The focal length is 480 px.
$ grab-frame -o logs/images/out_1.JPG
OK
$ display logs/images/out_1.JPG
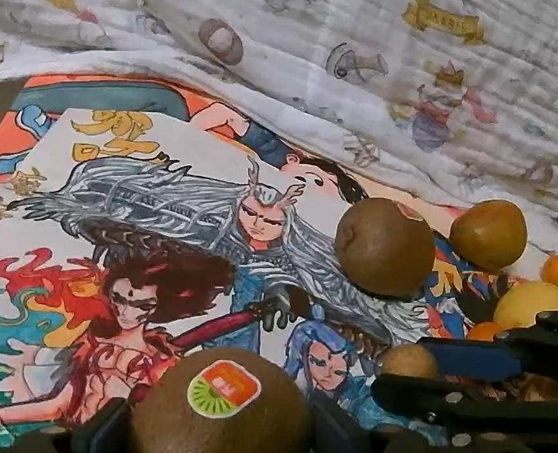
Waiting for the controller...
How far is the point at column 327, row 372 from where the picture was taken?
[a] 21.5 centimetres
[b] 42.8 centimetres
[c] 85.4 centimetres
a

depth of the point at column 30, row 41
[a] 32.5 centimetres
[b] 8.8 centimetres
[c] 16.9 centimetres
a

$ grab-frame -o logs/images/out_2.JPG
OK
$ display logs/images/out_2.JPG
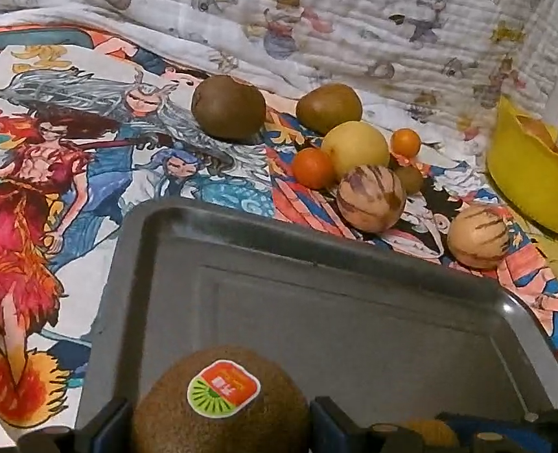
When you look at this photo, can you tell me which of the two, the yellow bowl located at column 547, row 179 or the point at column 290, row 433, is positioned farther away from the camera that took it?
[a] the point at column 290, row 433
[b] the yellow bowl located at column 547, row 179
b

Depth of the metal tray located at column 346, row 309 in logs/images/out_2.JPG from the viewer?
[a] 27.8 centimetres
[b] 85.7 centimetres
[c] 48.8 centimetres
a

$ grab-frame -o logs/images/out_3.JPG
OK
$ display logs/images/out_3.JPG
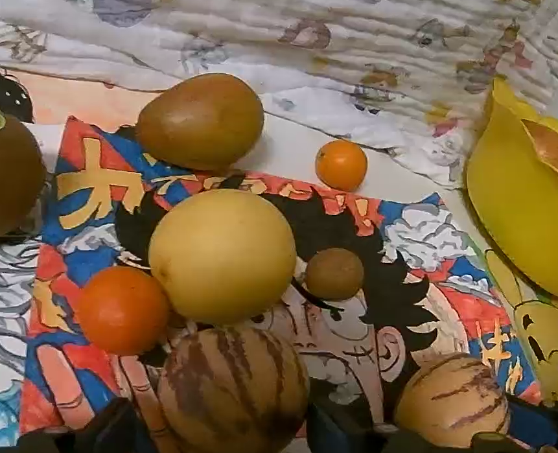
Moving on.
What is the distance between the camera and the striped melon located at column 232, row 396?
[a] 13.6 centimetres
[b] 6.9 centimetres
a

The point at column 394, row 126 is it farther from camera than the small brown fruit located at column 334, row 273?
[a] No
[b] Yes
b

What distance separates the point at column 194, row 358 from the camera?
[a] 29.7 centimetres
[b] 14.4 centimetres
b

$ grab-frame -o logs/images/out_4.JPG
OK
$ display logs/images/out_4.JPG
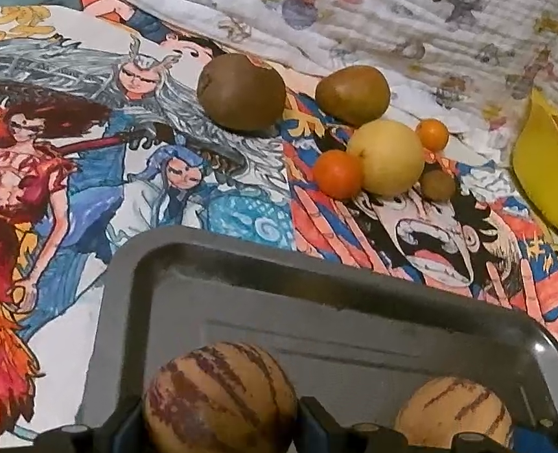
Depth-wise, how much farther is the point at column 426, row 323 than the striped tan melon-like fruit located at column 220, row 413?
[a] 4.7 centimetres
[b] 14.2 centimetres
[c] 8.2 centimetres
b

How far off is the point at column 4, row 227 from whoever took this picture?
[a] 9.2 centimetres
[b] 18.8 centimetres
b

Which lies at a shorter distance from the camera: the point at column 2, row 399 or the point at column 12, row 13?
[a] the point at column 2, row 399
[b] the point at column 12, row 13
a

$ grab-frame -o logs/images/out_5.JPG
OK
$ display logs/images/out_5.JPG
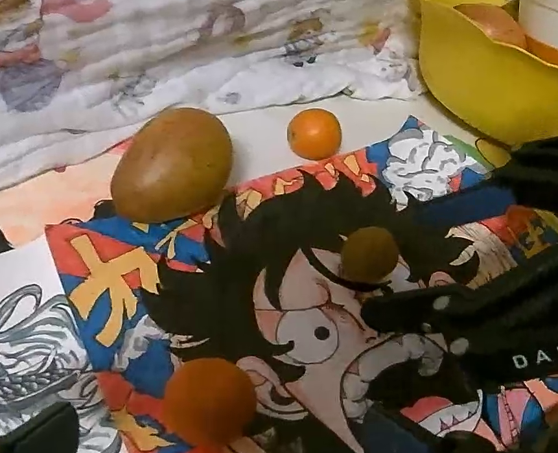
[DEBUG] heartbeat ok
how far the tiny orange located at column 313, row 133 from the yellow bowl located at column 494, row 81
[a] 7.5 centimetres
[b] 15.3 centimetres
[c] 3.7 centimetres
b

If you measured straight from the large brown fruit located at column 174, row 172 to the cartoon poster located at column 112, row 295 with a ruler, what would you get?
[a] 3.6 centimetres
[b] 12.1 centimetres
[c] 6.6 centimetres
c

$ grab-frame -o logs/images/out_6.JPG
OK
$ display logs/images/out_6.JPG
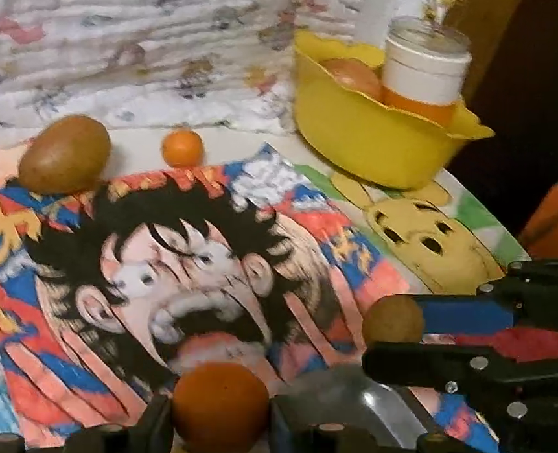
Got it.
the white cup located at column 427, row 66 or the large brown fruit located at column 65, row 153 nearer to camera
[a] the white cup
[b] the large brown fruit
b

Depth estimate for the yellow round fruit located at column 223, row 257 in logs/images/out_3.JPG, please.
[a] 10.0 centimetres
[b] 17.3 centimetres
b

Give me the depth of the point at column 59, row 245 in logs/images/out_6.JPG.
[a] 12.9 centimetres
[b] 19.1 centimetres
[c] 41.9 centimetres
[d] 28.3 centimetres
d

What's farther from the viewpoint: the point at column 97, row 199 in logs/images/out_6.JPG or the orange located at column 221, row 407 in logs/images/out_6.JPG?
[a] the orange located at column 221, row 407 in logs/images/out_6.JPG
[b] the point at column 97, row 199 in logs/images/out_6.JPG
b

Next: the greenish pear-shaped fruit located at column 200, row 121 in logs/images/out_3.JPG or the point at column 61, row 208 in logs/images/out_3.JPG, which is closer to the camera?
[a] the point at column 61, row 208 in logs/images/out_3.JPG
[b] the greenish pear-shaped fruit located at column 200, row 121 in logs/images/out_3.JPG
a

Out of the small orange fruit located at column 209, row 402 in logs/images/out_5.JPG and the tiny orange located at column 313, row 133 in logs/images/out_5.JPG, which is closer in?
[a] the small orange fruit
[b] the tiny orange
a

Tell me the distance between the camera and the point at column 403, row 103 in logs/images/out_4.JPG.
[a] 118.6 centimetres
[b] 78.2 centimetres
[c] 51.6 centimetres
c

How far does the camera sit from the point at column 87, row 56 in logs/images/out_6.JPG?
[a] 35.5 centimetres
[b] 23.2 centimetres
a

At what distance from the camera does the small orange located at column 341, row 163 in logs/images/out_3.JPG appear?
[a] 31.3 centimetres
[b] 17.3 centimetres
a

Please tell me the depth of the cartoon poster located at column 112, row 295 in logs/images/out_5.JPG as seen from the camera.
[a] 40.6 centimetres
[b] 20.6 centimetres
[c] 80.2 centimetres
b

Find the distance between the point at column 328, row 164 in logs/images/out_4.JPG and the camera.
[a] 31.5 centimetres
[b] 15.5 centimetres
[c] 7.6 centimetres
a

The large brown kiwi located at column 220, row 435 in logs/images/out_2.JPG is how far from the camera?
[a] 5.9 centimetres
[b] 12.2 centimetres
b

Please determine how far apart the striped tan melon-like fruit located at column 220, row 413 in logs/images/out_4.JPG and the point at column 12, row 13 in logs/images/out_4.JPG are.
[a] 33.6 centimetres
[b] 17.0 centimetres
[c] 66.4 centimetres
a

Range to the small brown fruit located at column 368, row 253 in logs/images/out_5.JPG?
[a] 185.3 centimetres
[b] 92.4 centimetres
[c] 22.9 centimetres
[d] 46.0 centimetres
c

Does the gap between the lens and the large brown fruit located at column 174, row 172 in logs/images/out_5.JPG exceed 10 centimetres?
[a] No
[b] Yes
b

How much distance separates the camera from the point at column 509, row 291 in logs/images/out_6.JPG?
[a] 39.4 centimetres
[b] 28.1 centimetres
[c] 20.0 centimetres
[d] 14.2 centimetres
c

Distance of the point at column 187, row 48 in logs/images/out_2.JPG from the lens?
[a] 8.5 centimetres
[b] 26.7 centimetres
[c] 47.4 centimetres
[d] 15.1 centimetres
c

